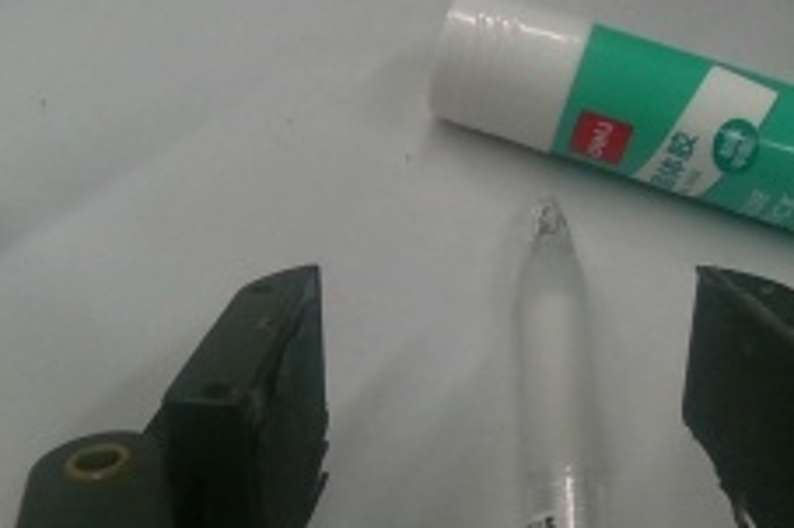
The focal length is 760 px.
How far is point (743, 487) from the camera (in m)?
0.086
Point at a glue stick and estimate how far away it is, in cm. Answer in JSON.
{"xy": [683, 124], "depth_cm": 13.5}
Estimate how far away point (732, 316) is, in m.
0.089
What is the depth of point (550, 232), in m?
0.144
